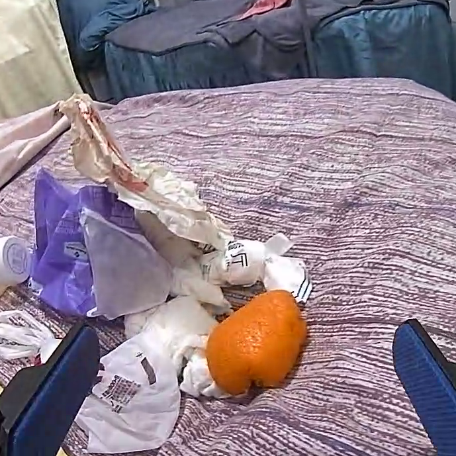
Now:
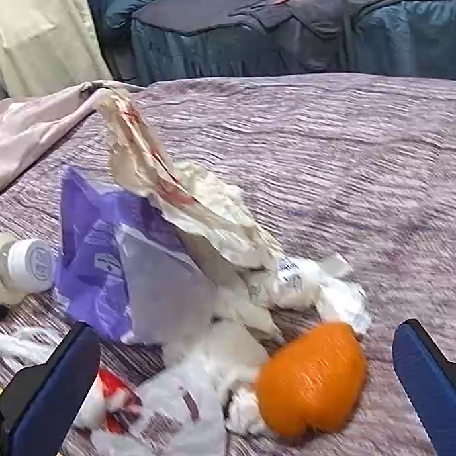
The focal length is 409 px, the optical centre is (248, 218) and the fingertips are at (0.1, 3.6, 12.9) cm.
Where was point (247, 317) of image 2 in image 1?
[200, 293]
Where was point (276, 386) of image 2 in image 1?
[223, 347]
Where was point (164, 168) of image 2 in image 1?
[119, 157]
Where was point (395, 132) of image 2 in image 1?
[336, 126]
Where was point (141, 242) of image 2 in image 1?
[101, 223]
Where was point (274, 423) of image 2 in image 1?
[222, 382]
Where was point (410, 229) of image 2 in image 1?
[345, 207]
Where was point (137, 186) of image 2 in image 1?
[96, 175]
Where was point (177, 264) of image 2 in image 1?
[134, 244]
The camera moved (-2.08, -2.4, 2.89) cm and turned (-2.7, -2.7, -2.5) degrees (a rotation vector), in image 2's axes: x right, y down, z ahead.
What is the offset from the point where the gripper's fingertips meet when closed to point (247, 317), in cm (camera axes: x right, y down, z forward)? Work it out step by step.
In image 1: (200, 293)
Lens distortion: small
Corrected for the turn = (200, 293) rotated by (2.7, 2.7, 2.5) degrees = (217, 271)
Shift in y = 271 - 317 = -46 px
Pixels from centre = 271 - 218 = 53 px
Depth = (focal length * move down - pixels from centre * move ahead) / shift = (409 * (-2.4) - 53 * 2.89) / (-46) = (-981.6 - 153.17) / (-46) = -1134.77 / (-46) = 24.7 cm
Right of the camera = (x - centre x) * depth / focal length = (247 - 248) * 24.7 / 409 = -0.1 cm
Down from the camera = (y - centre y) * depth / focal length = (317 - 218) * 24.7 / 409 = 6.0 cm
Offset = (right, down, depth) - fingertips = (-0.1, 6.0, 24.7) - (0.1, 3.6, 12.9) = (-0.2, 2.4, 11.8) cm
Between the fingers? no
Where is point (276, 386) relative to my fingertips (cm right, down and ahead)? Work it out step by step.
In image 1: (223, 347)
Lens distortion: too large to triangulate
Depth: about 18.7 cm
Right of the camera: about 1.4 cm
Down from the camera: about 8.2 cm
Offset = (right, down, depth) - fingertips = (1.4, 8.2, 18.7) - (0.1, 3.6, 12.9) = (1.3, 4.6, 5.8) cm
Between the fingers? no
